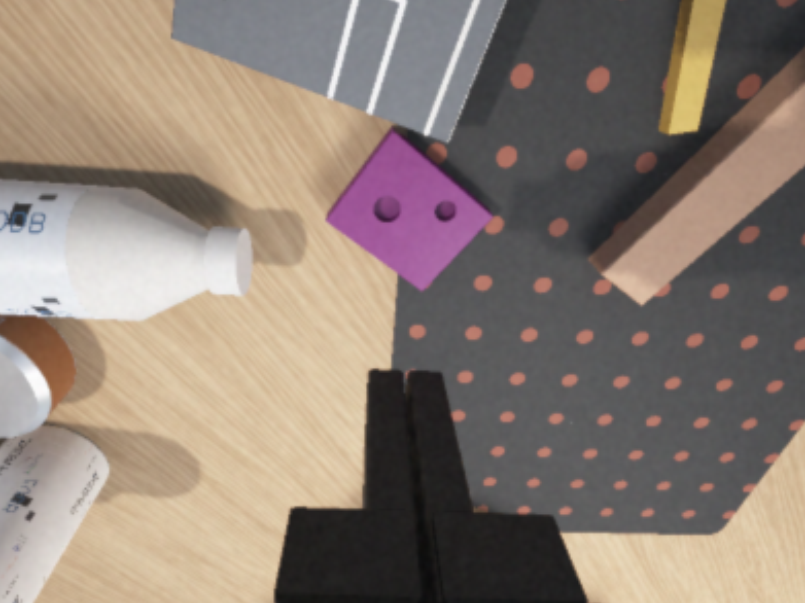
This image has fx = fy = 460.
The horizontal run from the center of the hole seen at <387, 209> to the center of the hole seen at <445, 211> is 1.1 inches.
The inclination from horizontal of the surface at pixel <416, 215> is 0°.
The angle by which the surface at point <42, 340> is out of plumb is 0°.
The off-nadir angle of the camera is 30°.
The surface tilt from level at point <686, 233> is 0°.
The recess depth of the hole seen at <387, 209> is 0.2 inches.
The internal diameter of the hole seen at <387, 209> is 0.5 inches.
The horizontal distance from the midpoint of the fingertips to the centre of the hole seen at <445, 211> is 1.1 inches.
